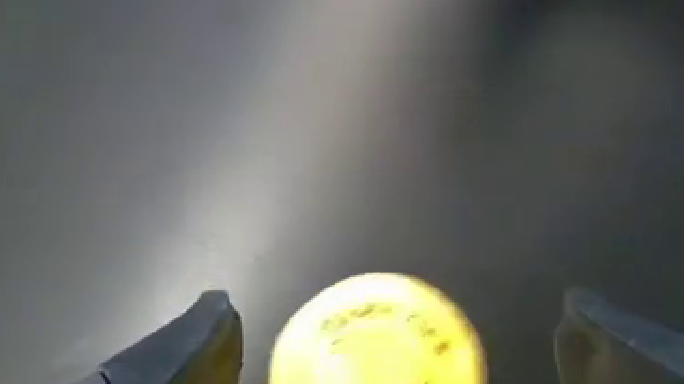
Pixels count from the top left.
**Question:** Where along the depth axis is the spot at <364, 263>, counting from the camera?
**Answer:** 0.253 metres

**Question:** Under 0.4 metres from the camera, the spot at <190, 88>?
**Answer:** yes

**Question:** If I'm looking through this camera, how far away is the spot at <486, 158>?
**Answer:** 0.268 metres

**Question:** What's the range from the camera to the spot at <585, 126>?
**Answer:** 0.275 metres

